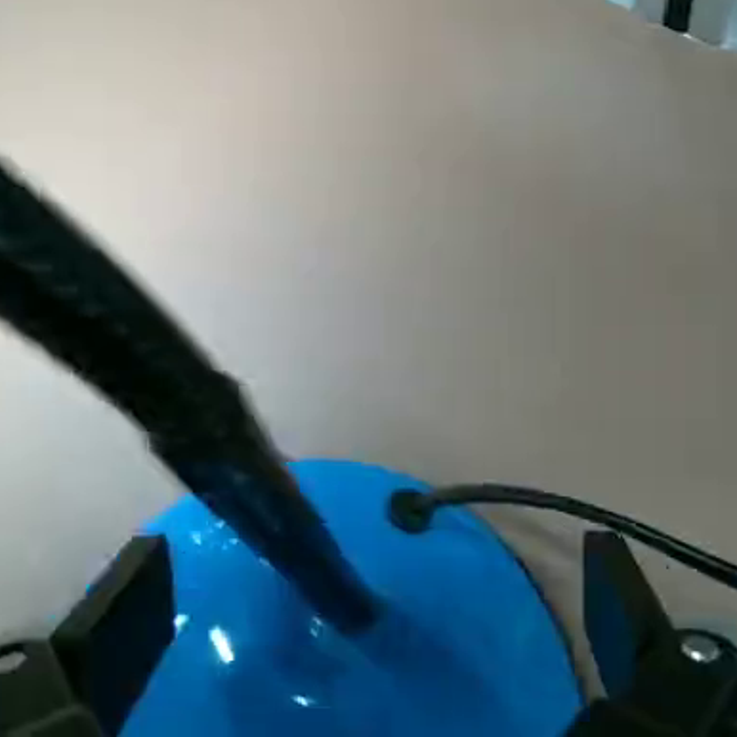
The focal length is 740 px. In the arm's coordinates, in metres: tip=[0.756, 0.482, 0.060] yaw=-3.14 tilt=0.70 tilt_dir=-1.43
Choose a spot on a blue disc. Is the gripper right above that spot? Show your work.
Blue disc: pixel (461, 642)
Spot straight below the gripper: (400, 563)
Gap right in the image ≈ 0.013 m
Gap up in the image ≈ -0.017 m
Image right, in the arm's axes = (cos(yaw), sin(yaw)) = (cos(-3.14), sin(-3.14)) = (-1.000, -0.002)
Image up, in the arm's axes = (-sin(yaw), cos(yaw)) = (0.002, -1.000)
Move = gap right × image right + gap up × image up = 0.013 × (-1.000, -0.002) + (-0.017) × (0.002, -1.000) = (-0.013, 0.017) m
Goal = tip + move = (0.756, 0.482) + (-0.013, 0.017) = (0.743, 0.499) m
Distance to move = √((-0.013)² + 0.017²) = 0.021 m
Lined up (within 0.02 m)? 0.021 ≥ 0.02, so no
